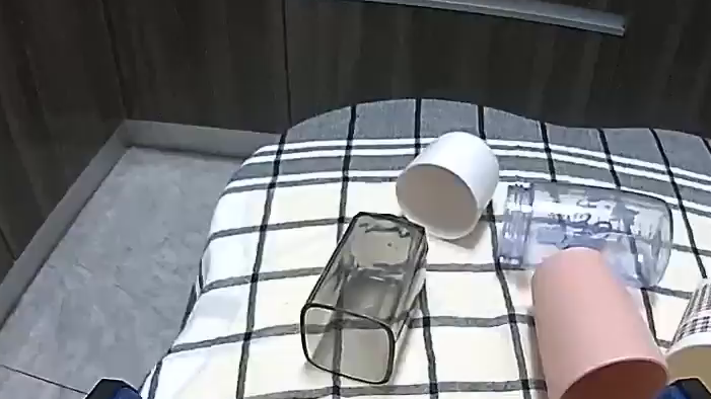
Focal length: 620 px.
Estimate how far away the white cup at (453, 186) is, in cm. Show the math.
Actual size ≈ 6.5 cm
Endpoints: (419, 152), (482, 215)
Size in the image = √((482 − 419)² + (215 − 152)²) = 89 px
Depth = focal length × actual size / size in the image = 620 × 6.5 / 89 = 45.3 cm
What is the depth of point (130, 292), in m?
1.038
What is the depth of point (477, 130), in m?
0.598
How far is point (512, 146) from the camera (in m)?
0.581
